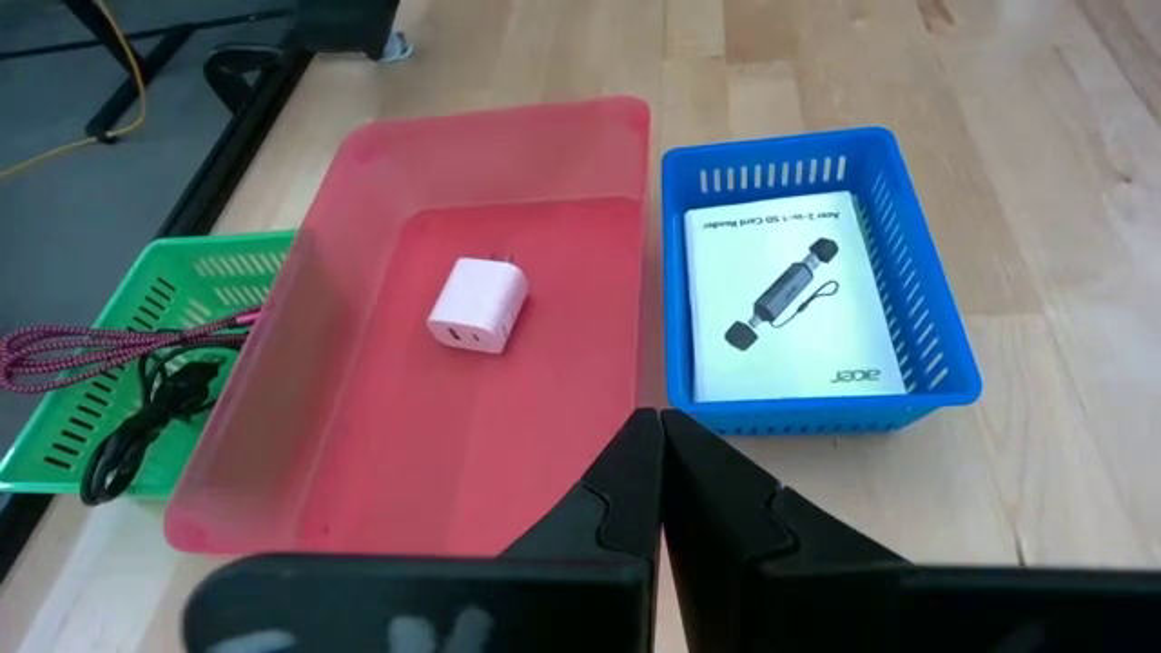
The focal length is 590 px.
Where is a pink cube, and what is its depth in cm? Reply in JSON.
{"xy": [478, 303], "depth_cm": 31.2}
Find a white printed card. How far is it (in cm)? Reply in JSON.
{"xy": [790, 298], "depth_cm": 27.4}
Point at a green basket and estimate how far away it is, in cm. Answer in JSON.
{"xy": [75, 427], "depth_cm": 29.6}
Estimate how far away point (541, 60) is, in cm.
48.6
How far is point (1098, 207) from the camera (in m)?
0.313
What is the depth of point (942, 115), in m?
0.372
